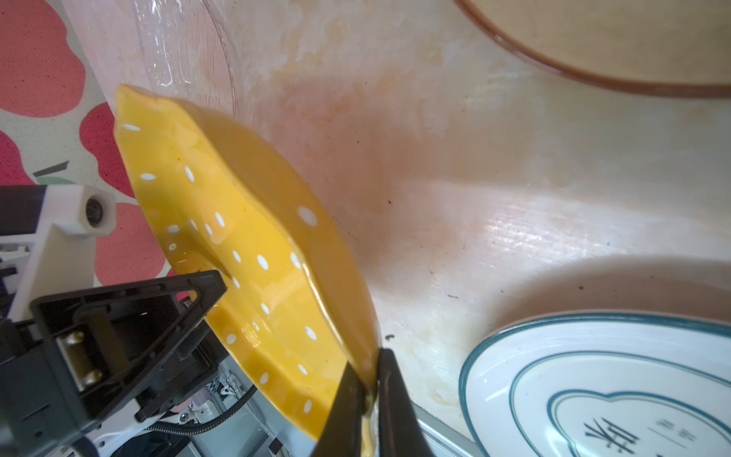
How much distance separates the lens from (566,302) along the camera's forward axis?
0.126m

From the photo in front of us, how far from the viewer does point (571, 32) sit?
89mm

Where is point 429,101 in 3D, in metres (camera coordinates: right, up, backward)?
(0.029, 0.054, -0.126)

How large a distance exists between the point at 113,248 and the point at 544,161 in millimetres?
737

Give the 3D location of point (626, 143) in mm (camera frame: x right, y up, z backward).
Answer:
(93, 25, -92)

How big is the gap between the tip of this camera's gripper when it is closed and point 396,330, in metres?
0.125

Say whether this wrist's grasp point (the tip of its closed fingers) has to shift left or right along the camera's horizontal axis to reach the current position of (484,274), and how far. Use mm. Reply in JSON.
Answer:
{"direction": "right", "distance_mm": 67}

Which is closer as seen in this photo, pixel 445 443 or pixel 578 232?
pixel 578 232

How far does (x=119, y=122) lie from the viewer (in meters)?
0.129

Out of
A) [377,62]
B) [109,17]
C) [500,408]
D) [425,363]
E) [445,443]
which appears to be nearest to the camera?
[377,62]

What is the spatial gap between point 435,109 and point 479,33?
0.032 m

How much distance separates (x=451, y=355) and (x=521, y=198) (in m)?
0.124

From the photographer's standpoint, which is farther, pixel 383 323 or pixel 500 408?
pixel 383 323

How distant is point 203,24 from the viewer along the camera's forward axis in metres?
0.204

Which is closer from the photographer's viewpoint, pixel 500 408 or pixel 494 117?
pixel 494 117

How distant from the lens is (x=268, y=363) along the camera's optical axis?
0.639ft

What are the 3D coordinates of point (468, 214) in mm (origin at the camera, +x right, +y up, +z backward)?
(53, 2, -137)

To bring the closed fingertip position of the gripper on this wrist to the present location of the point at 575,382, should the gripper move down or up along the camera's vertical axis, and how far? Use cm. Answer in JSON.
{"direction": "down", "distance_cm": 3.0}

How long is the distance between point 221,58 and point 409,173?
18.4 centimetres

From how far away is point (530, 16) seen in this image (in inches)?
3.67

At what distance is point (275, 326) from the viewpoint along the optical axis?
18.0 cm

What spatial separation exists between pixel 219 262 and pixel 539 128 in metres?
0.210

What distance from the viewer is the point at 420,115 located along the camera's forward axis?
0.131 m

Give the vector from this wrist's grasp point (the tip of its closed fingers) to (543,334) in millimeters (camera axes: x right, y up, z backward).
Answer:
(85, -2, -28)

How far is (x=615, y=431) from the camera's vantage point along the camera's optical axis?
0.131m

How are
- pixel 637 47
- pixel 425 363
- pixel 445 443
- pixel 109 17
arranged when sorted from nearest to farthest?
pixel 637 47 < pixel 425 363 < pixel 445 443 < pixel 109 17

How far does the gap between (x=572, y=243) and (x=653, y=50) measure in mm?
69
